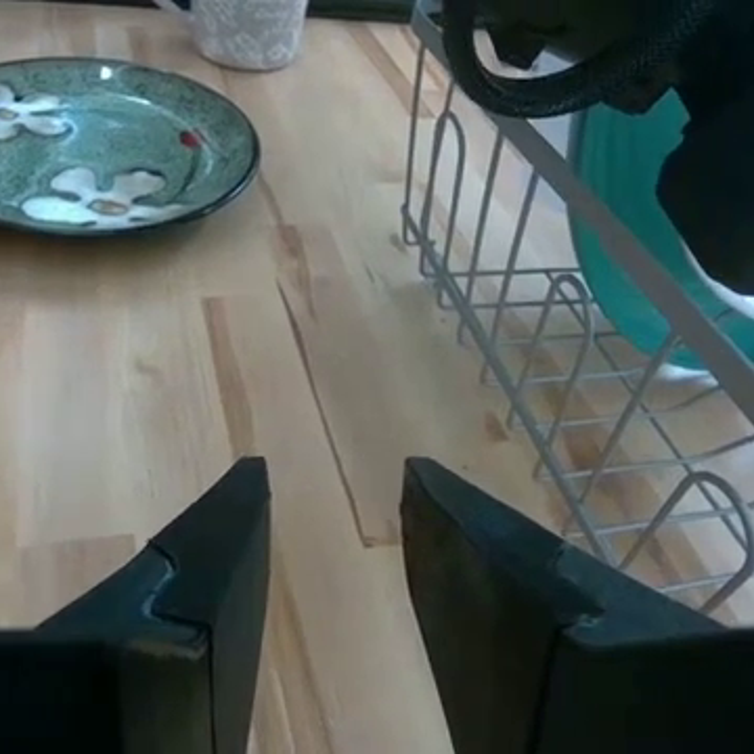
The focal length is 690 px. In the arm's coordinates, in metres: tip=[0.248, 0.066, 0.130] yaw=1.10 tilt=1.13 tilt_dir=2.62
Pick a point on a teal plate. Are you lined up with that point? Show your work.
Teal plate: pixel (61, 145)
Where the gripper would land if lowered vertically: (276, 751)
Error right in the picture ≈ -0.143 m
Error up in the picture ≈ 0.337 m
Picture right, in the arm's axes = (cos(yaw), sin(yaw)) = (cos(1.10), sin(1.10)) = (0.454, 0.891)
Picture up, in the arm's axes = (-sin(yaw), cos(yaw)) = (-0.891, 0.454)
Move = error right · picture right + error up · picture up = -0.143 · (0.454, 0.891) + 0.337 · (-0.891, 0.454) = (-0.365, 0.026) m
New position = tip + move = (0.248, 0.066) + (-0.365, 0.026) = (-0.117, 0.092) m
Distance to move = √((-0.365)² + 0.026²) = 0.366 m
Lined up (within 0.02 m)? 0.366 ≥ 0.02, so no
